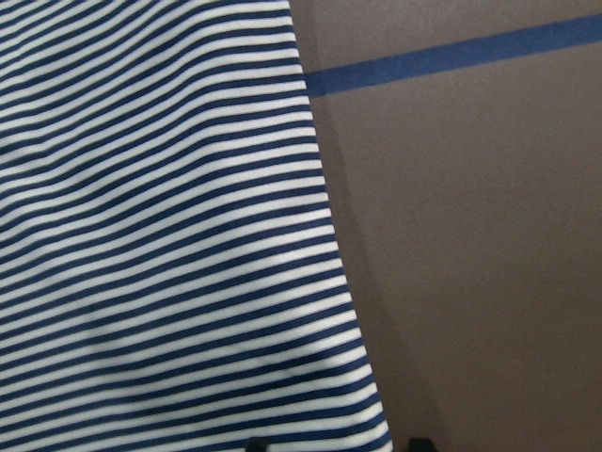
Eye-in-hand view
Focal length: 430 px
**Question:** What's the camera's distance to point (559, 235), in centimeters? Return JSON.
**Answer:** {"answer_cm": 15.5}

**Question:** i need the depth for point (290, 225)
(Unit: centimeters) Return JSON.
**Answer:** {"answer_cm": 15.4}

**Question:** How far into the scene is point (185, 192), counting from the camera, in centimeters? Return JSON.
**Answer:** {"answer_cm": 16.4}

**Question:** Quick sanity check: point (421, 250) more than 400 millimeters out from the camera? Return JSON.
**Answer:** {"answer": false}

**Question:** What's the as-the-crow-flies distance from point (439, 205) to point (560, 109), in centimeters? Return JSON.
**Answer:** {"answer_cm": 5.5}

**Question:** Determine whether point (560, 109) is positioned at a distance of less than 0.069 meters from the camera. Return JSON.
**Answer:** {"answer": false}

